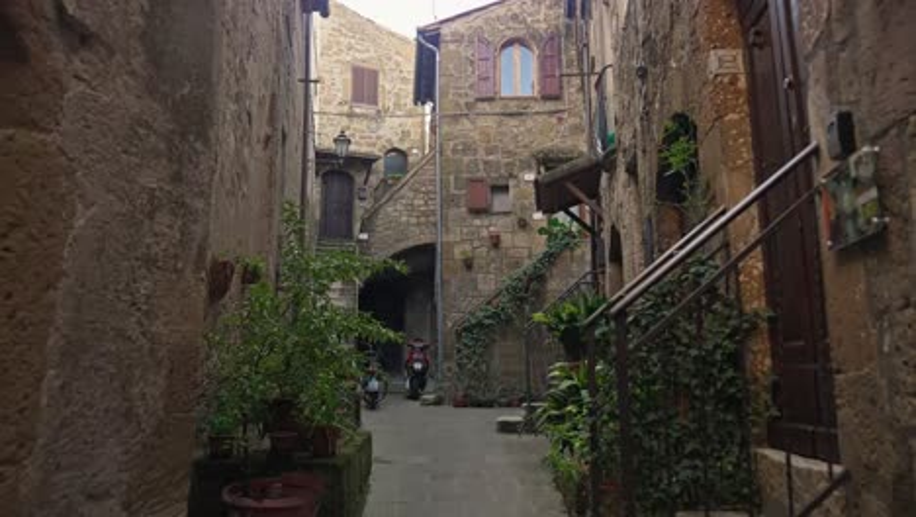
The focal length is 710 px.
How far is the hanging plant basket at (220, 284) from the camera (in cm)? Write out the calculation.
Edge pixels: (223, 258), (215, 303)
Real size ≈ 27.5 cm
Apparent size = √((223 - 215)² + (303 - 258)²) = 46 px
Depth = focal length × real size / apparent size = 710 × 27.5 / 46 = 424.5 cm
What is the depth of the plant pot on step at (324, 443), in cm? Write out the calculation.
Edge pixels: (325, 426), (325, 457)
Real size ≈ 18.7 cm
Apparent size = 457 - 426 = 31 px
Depth = focal length × real size / apparent size = 710 × 18.7 / 31 = 428.3 cm
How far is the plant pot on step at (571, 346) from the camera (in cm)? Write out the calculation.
Edge pixels: (567, 327), (580, 360)
Real size ≈ 35.4 cm
Apparent size = √((580 - 567)² + (360 - 327)²) = 35 px
Depth = focal length × real size / apparent size = 710 × 35.4 / 35 = 718.1 cm
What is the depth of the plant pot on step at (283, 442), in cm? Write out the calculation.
Edge pixels: (269, 442), (299, 442)
Real size ≈ 16.3 cm
Apparent size = 299 - 269 = 30 px
Depth = focal length × real size / apparent size = 710 × 16.3 / 30 = 385.8 cm
